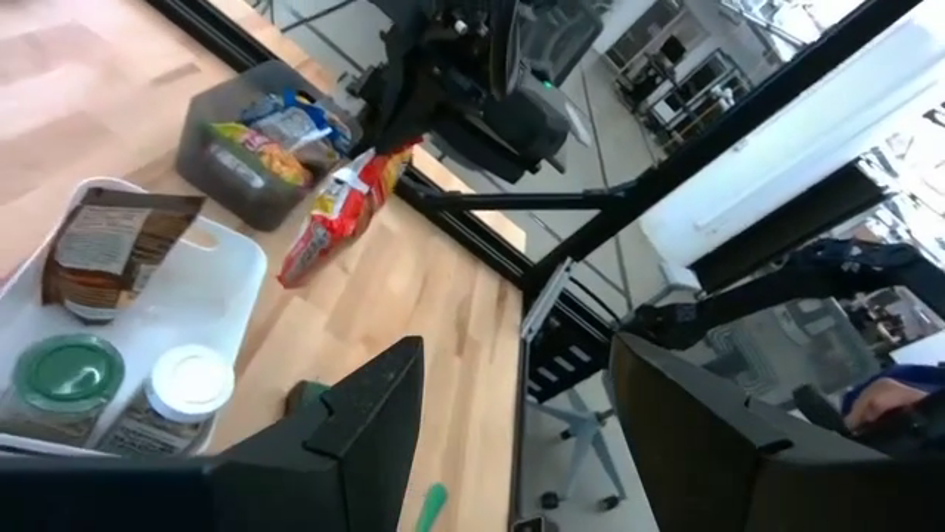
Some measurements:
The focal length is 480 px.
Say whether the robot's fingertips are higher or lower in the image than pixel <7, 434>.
higher

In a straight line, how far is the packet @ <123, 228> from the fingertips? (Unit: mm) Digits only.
340

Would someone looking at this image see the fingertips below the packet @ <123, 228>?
yes

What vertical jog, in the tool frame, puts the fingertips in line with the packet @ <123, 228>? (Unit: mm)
29 down

